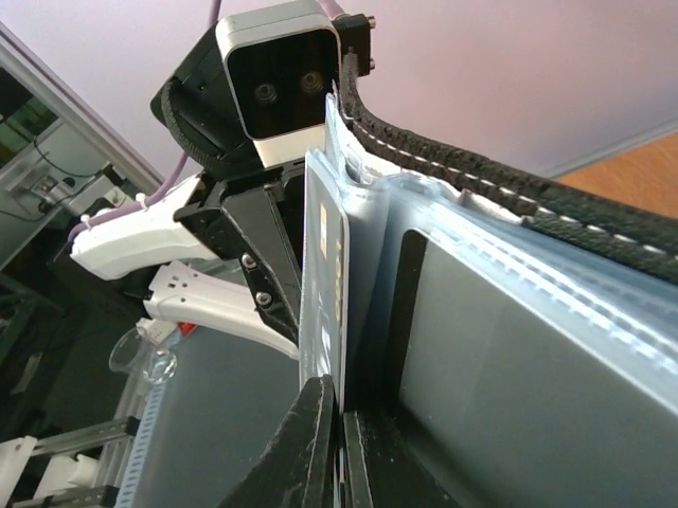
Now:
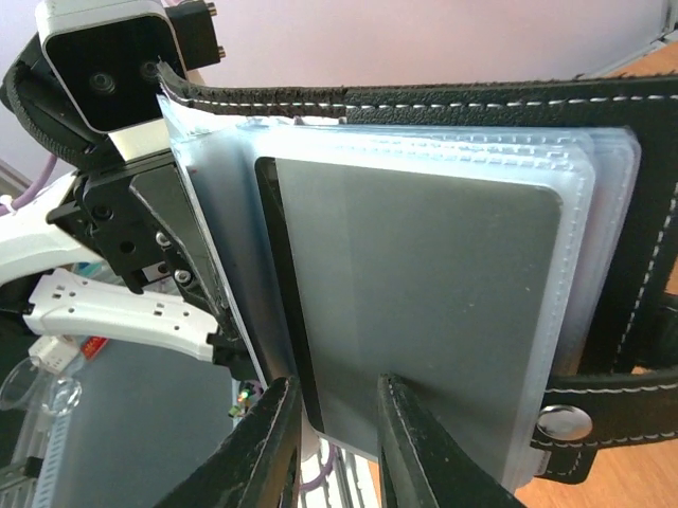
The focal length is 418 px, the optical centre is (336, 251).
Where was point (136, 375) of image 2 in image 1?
[225, 357]
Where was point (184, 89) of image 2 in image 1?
moved
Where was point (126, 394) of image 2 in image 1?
[215, 374]
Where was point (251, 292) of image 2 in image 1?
moved
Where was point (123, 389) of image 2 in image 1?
[212, 369]
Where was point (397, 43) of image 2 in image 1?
[522, 49]
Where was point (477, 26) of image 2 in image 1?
[617, 31]
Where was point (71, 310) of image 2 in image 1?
[183, 300]
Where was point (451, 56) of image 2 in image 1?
[582, 64]
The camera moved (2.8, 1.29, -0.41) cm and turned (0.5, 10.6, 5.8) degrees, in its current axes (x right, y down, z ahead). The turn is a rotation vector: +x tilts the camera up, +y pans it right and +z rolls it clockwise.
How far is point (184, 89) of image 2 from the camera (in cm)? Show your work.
Same point in image 1: it moved, so can't triangulate
Depth ≈ 8.5 cm
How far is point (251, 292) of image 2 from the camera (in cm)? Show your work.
Same point in image 1: it moved, so can't triangulate
Depth ≈ 9.8 cm
